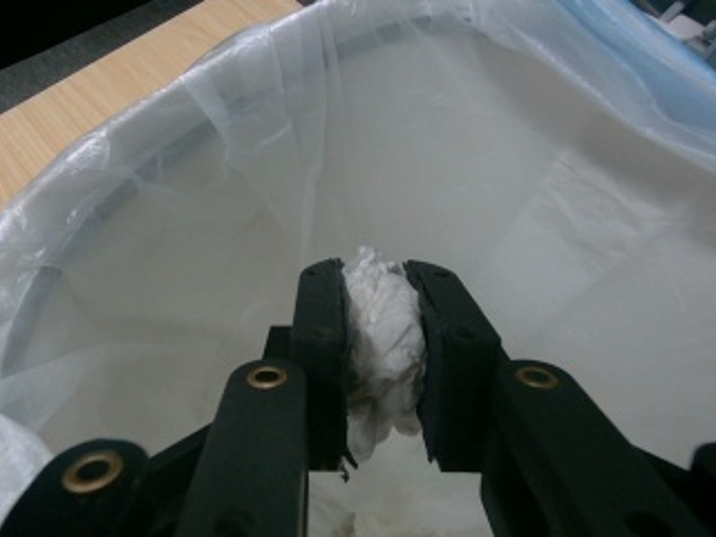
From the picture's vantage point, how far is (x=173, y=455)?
65mm

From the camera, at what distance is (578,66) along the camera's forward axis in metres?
0.14

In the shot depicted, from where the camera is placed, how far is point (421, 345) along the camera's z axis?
0.294 ft

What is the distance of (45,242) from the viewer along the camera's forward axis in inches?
4.32

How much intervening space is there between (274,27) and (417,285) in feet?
0.28

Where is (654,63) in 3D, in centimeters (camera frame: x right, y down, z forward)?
(7.8, -5.4, 13.1)

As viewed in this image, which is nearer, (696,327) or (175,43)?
(696,327)

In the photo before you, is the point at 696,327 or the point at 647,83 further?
the point at 696,327

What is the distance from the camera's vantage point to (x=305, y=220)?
0.643 feet

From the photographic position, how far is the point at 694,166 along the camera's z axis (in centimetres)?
14.1

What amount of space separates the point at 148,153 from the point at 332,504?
8.60 inches

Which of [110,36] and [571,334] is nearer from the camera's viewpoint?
[571,334]

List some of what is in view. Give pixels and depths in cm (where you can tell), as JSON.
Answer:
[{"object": "clear liner bag", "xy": [137, 202]}, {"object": "crumpled tissue", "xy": [379, 325], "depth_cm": 9.1}]

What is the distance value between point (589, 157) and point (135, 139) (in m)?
0.14

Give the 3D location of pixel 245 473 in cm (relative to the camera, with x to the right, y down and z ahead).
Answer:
(-1.3, 2.3, 5.4)

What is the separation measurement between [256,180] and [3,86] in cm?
127.6

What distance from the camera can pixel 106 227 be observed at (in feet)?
0.41

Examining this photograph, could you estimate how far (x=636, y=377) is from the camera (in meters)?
0.20
